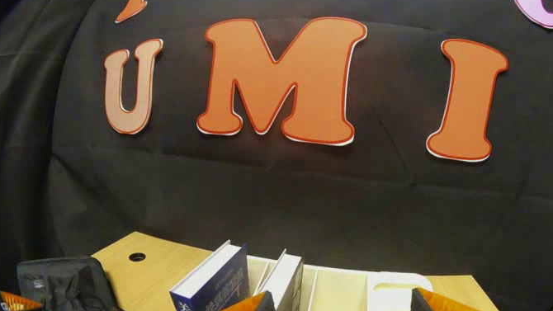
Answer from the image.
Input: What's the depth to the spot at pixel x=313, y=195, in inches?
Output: 22.2 inches.
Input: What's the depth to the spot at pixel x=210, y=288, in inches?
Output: 10.0 inches.
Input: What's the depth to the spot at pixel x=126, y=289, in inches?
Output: 19.8 inches.
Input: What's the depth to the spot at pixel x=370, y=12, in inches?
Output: 17.5 inches.
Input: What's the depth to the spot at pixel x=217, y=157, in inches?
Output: 24.5 inches.
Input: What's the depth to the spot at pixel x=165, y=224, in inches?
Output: 29.4 inches.
